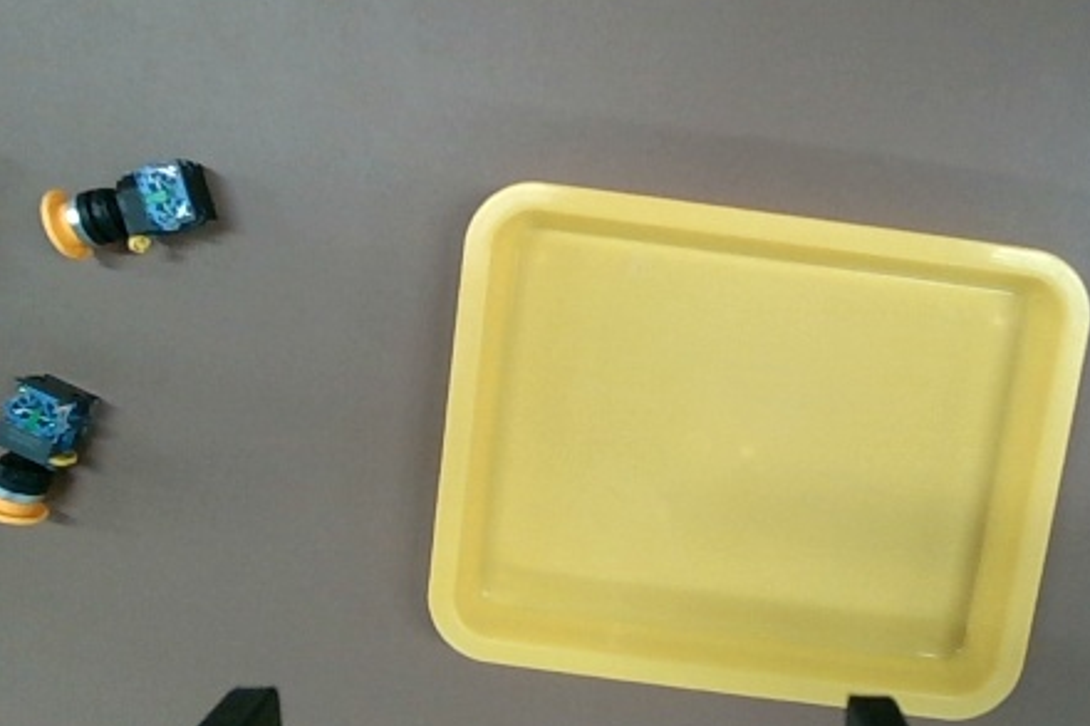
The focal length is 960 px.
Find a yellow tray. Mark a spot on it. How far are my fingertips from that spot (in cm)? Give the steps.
Where the fingertips would meet: pixel (574, 717), depth ≈ 16.4 cm
Yellow tray: pixel (754, 437), depth ≈ 54.3 cm
Forward = object depth - fingertip depth = 54.3 - 16.4 = 37.9 cm
Right of the fingertips ≈ 7.6 cm
Down from the fingertips ≈ -2.1 cm
Distance = sqrt(forward^2 + right^2 + down^2) = sqrt(37.9^2 + 7.6^2 + (-2.1)^2) = 38.7 cm
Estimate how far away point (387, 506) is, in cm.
55.2
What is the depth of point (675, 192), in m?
0.53
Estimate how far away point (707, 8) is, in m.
0.51
